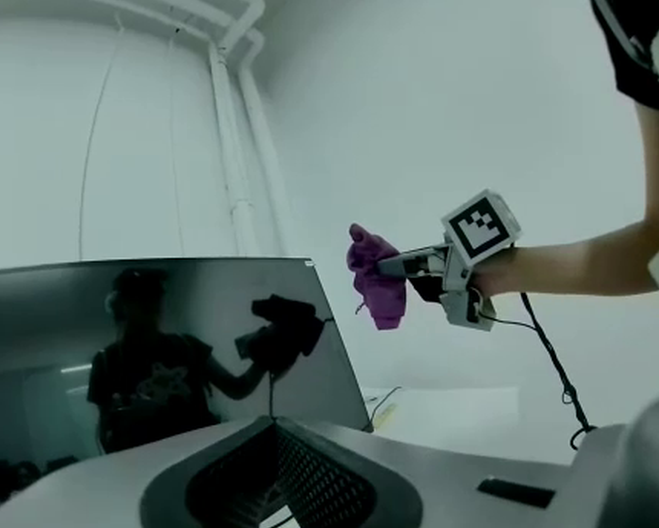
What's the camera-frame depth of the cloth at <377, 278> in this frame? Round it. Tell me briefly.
Estimated at 15 in.
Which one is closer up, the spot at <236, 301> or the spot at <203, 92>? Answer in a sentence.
The spot at <236, 301> is nearer the lens.
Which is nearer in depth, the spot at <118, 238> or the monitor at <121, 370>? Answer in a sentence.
I'd say the monitor at <121, 370>.
